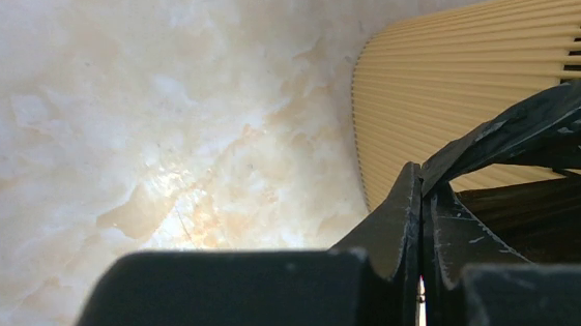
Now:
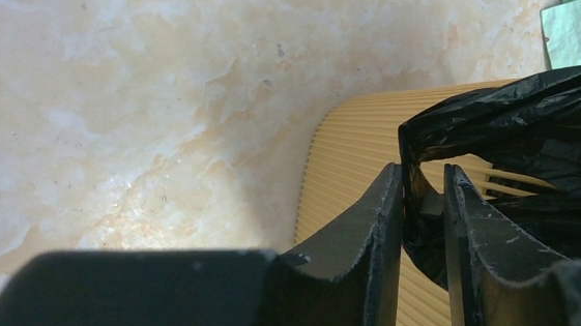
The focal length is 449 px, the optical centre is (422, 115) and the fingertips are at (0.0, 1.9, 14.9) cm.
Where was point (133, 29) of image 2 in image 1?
[230, 1]
